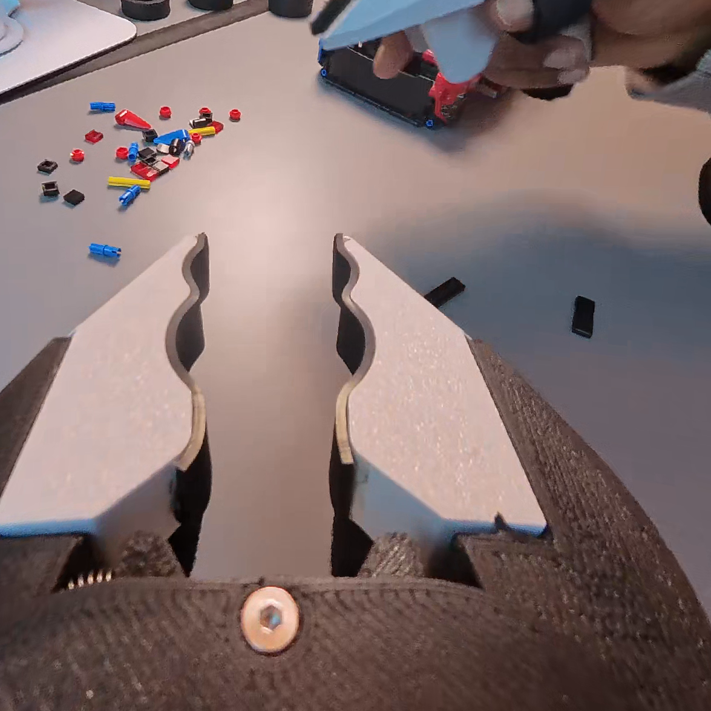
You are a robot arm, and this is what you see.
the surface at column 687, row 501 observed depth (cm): 21
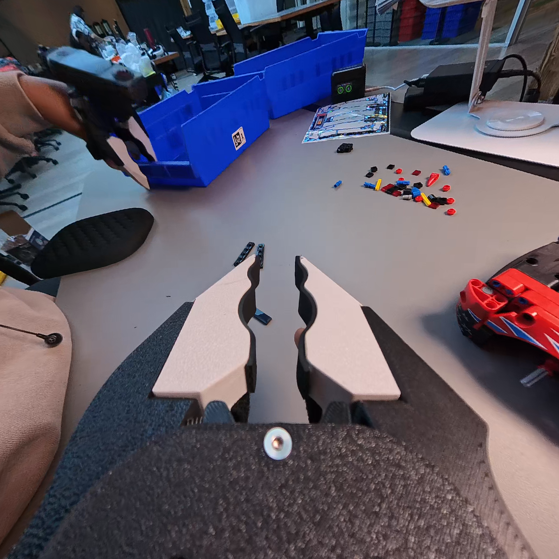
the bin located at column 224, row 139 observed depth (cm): 44
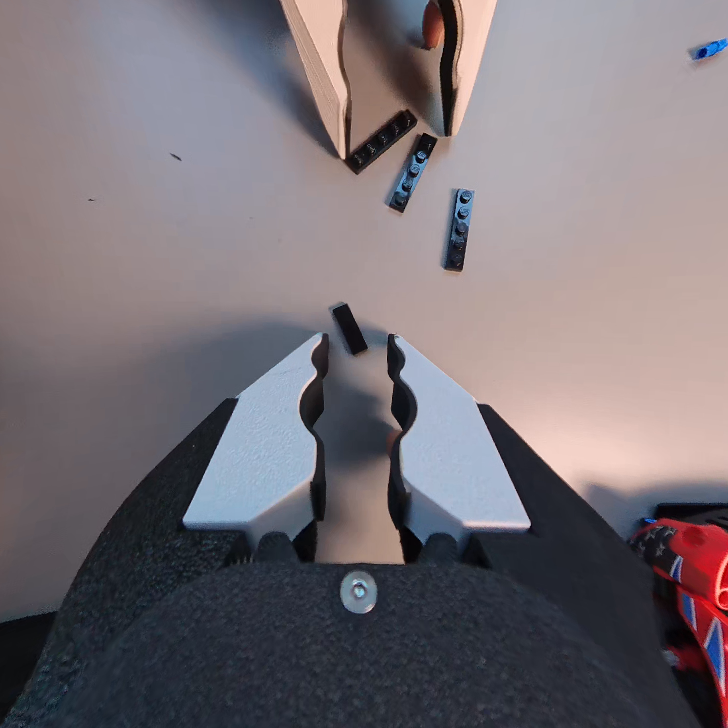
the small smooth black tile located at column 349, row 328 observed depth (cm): 15
